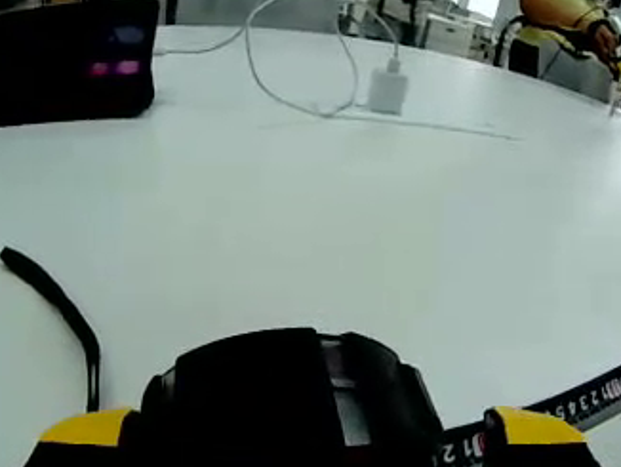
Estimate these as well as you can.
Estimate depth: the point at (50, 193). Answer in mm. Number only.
275
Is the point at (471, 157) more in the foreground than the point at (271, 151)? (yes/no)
no
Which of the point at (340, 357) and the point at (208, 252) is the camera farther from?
point at (208, 252)
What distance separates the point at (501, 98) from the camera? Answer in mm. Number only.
752
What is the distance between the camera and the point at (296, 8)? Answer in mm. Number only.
1034
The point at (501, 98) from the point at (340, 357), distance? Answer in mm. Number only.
837
